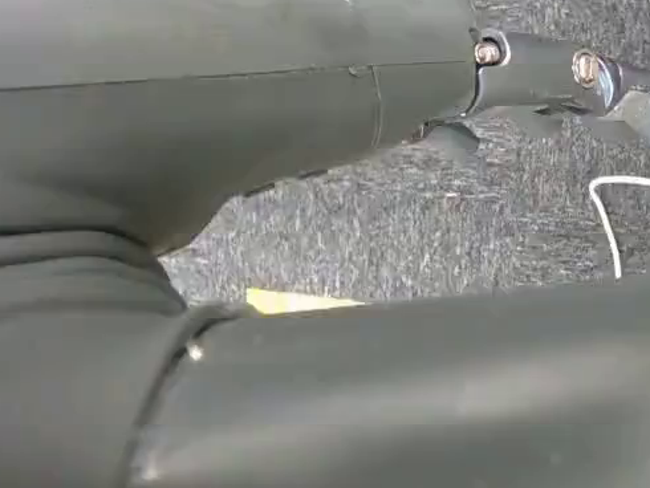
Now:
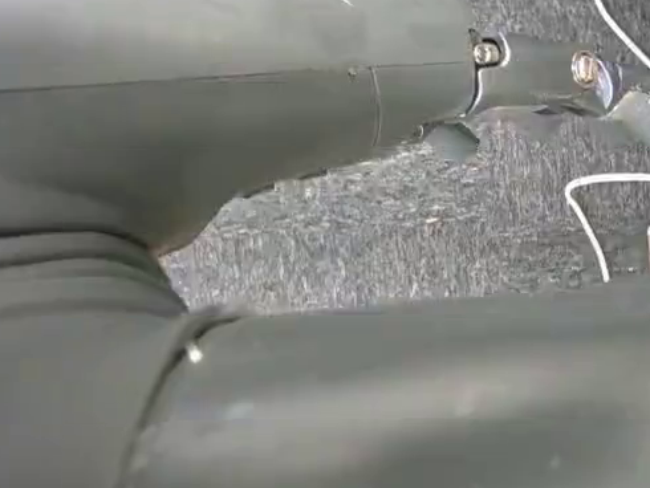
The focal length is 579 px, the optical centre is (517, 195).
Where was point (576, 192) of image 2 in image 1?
[600, 189]
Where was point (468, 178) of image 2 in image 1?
[494, 157]
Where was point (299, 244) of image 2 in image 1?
[317, 199]
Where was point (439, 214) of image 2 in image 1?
[460, 189]
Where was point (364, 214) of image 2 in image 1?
[385, 178]
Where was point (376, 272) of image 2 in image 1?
[389, 238]
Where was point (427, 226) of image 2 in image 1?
[446, 199]
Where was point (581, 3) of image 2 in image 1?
out of view
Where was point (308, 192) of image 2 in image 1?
hidden
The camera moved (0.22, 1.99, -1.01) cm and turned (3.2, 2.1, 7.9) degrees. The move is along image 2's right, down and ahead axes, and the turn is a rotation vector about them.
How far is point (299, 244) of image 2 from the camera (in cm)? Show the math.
Same point in image 1: (317, 199)
Lens distortion: small
Without the rotation = (317, 199) rotated by (-3.2, -2.1, -7.9) degrees = (297, 261)
Disparity in y = 261 - 244 = 17 px
Pixels from centre = 261 - 195 = 66 px
Depth = (focal length * move down - pixels from centre * move ahead) / disparity = (579 * 1.99 - 66 * (-1.01)) / 17 = (1152.21 - (-66.66)) / 17 = 1218.87 / 17 = 71.7 cm
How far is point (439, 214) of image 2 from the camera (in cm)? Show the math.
Same point in image 1: (460, 189)
Lens distortion: small
Without the rotation = (460, 189) rotated by (-3.2, -2.1, -7.9) degrees = (440, 231)
Disparity in y = 231 - 214 = 17 px
Pixels from centre = 231 - 195 = 36 px
Depth = (focal length * move down - pixels from centre * move ahead) / disparity = (579 * 1.99 - 36 * (-1.01)) / 17 = (1152.21 - (-36.36)) / 17 = 1188.57 / 17 = 69.9 cm
